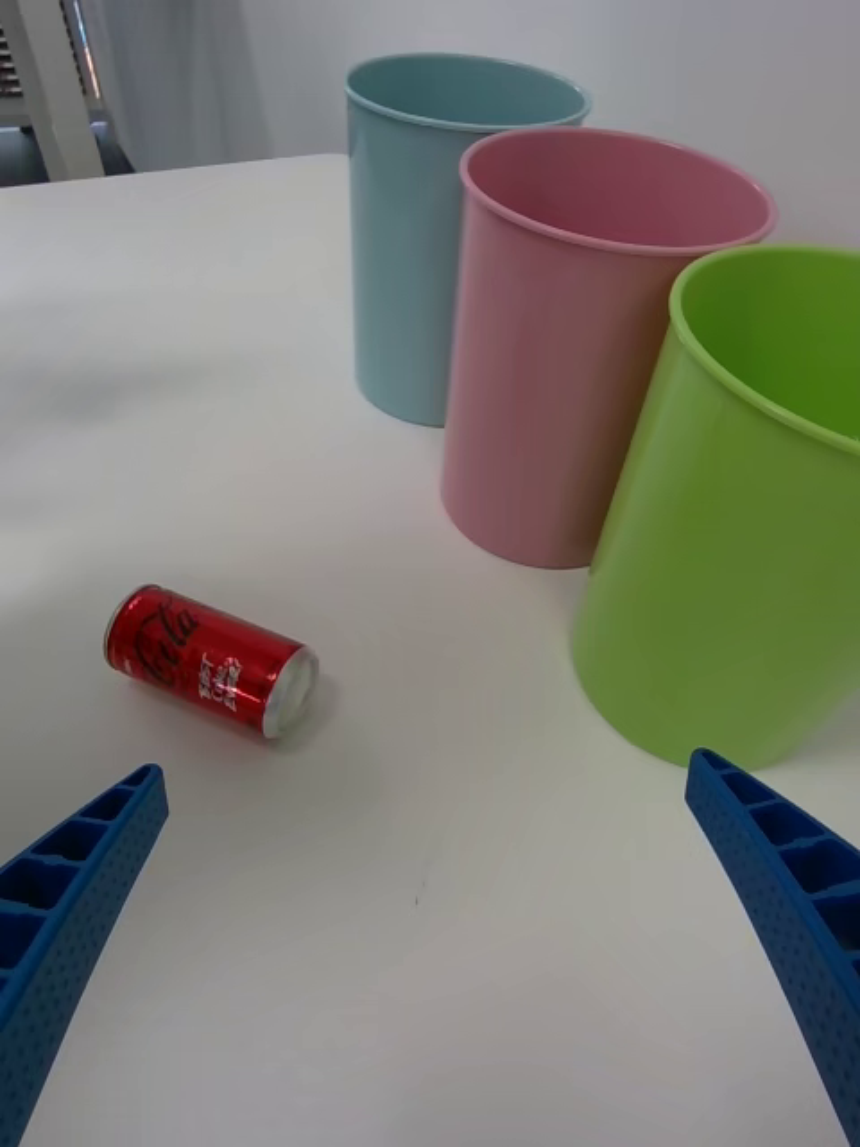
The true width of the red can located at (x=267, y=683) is 4.8 cm.
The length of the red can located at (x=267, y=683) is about 11.1 cm.
